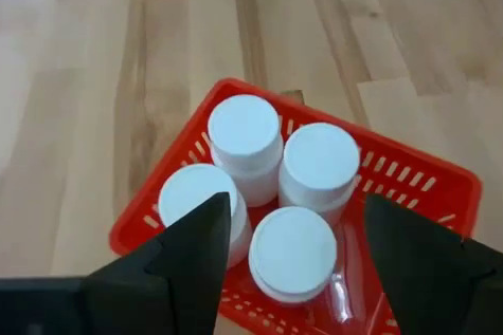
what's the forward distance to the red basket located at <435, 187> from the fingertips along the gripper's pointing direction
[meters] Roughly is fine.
Still 0.07 meters.
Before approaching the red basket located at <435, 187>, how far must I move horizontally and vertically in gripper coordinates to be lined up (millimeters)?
Go 80 millimeters right and 28 millimeters down.
